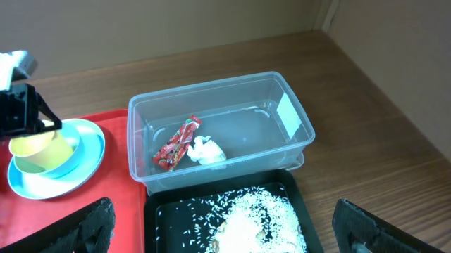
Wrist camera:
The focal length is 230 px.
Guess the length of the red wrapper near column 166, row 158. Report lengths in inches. 5.1 inches
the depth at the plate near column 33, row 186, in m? 0.438 metres
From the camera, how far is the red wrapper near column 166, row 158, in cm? 45.7 centimetres
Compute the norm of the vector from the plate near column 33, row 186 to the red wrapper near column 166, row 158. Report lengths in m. 0.260 metres
